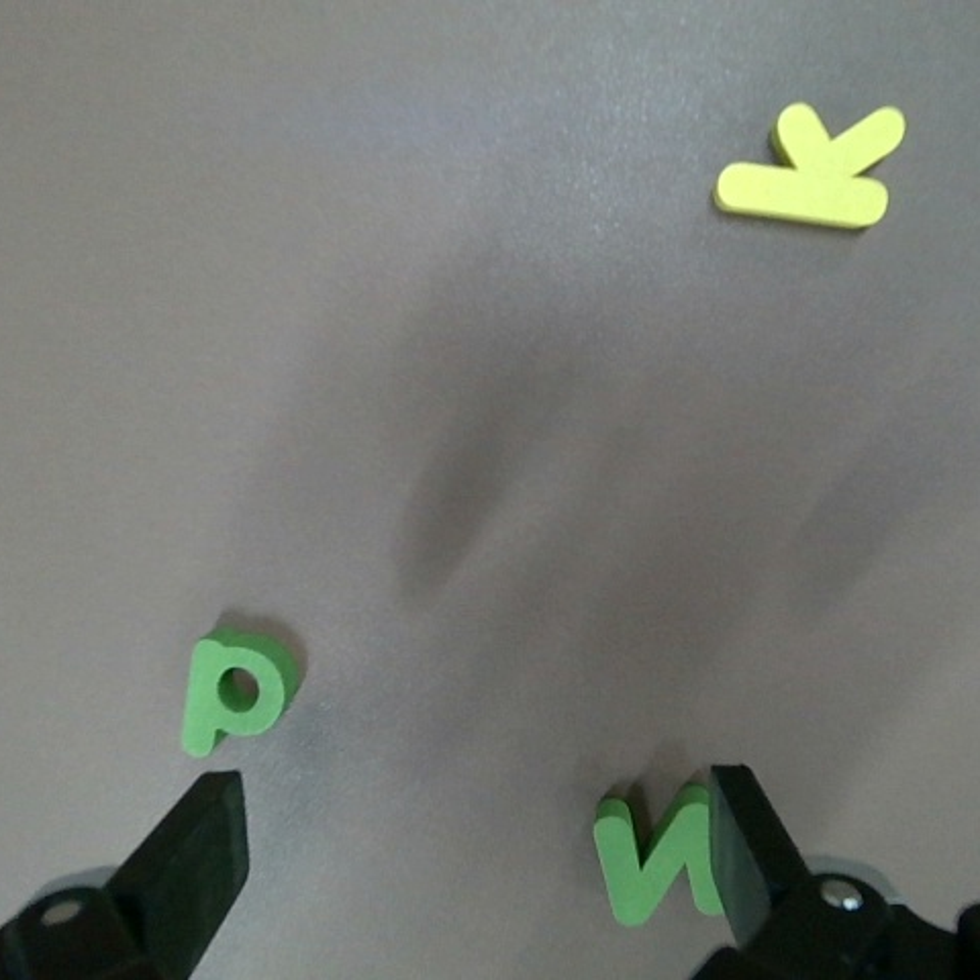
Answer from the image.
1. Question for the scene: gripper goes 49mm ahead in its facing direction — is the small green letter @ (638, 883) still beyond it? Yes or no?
no
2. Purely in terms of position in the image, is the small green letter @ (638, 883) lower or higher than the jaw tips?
In the image, the small green letter @ (638, 883) appears lower than the jaw tips.
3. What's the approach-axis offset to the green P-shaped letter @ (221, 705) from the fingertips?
To be level with the green P-shaped letter @ (221, 705), the gripper must still advance 28mm.
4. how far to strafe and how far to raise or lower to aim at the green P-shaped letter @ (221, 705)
The horizontal and vertical correction to target the green P-shaped letter @ (221, 705) is 64mm to the left and 5mm up.
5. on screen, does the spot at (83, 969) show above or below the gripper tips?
In the image, the spot at (83, 969) is below the gripper tips.
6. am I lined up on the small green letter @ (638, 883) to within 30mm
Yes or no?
no
